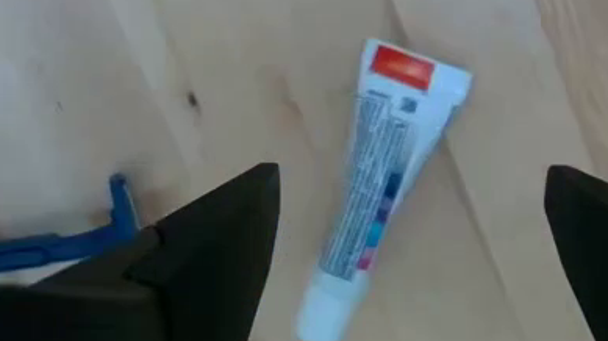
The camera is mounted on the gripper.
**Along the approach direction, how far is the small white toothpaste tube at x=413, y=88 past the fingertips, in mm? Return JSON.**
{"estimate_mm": 59}

